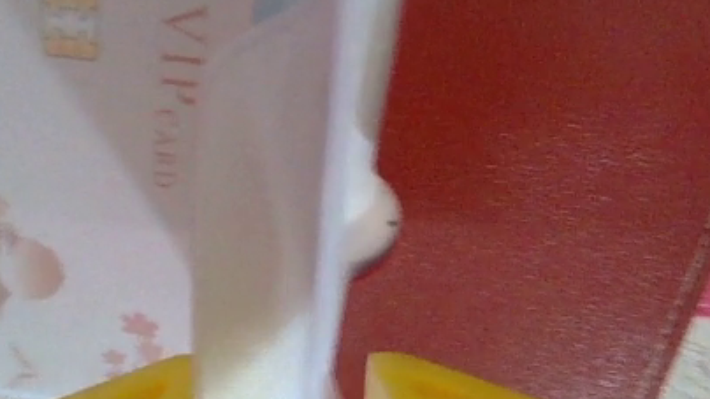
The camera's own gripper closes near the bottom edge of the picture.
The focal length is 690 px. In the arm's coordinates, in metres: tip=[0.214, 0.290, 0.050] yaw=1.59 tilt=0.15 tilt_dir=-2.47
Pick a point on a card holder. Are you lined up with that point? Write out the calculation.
Card holder: at (550, 164)
Where the gripper would land: (291, 374)
Error right in the picture: about 0.040 m
Error up in the picture: about 0.021 m
Picture right, in the arm's axes = (cos(yaw), sin(yaw)) = (cos(1.59), sin(1.59)) = (-0.019, 1.000)
Picture up, in the arm's axes = (-sin(yaw), cos(yaw)) = (-1.000, -0.019)
Move = error right * picture right + error up * picture up = 0.040 * (-0.019, 1.000) + 0.021 * (-1.000, -0.019) = (-0.022, 0.040) m
New position = tip + move = (0.214, 0.290) + (-0.022, 0.040) = (0.192, 0.330) m
Length of the move = sqrt((-0.022)^2 + 0.040^2) = 0.046 m
Lined up (within 0.02 m)? 0.046 >= 0.02, so no
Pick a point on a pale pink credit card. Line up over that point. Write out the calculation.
Pale pink credit card: at (41, 178)
Where the gripper would land: (291, 374)
Error right in the picture: about -0.044 m
Error up in the picture: about 0.019 m
Picture right, in the arm's axes = (cos(yaw), sin(yaw)) = (cos(1.59), sin(1.59)) = (-0.019, 1.000)
Picture up, in the arm's axes = (-sin(yaw), cos(yaw)) = (-1.000, -0.019)
Move = error right * picture right + error up * picture up = -0.044 * (-0.019, 1.000) + 0.019 * (-1.000, -0.019) = (-0.018, -0.044) m
New position = tip + move = (0.214, 0.290) + (-0.018, -0.044) = (0.196, 0.246) m
Length of the move = sqrt((-0.018)^2 + (-0.044)^2) = 0.048 m
Lined up already (within 0.02 m)? 0.048 >= 0.02, so no
